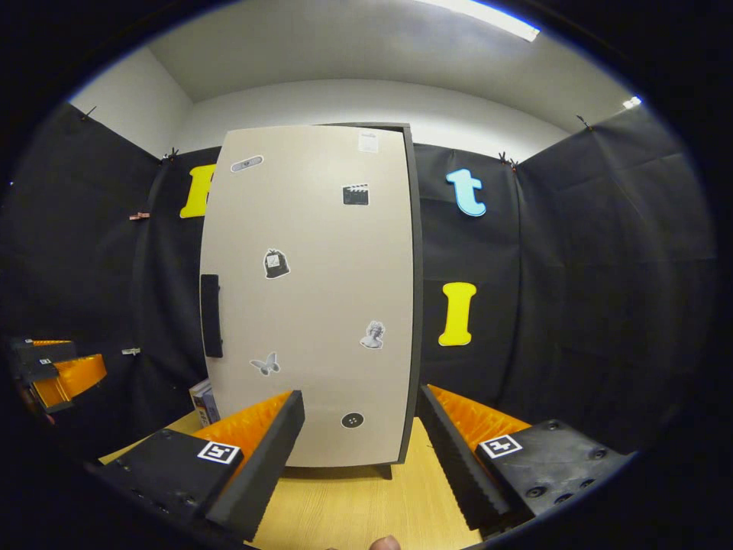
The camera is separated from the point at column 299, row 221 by 262 mm.
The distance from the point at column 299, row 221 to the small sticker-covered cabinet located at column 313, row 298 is 105 mm.
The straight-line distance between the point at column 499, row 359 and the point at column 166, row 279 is 1412 mm.
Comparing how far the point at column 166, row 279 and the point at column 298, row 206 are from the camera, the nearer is the point at column 298, row 206.
